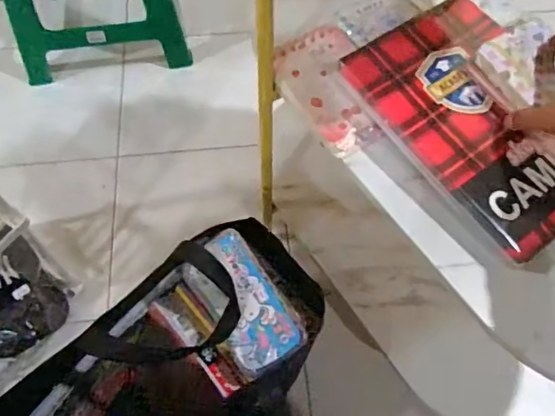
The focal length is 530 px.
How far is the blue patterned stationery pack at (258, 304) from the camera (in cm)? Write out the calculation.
Edge pixels: (206, 243), (287, 357)
True span ≈ 16.1 cm
Apparent span = sqrt((287 - 206)^2 + (357 - 243)^2) = 140 px
Depth = focal length * true span / apparent span = 530 * 16.1 / 140 = 61.0 cm
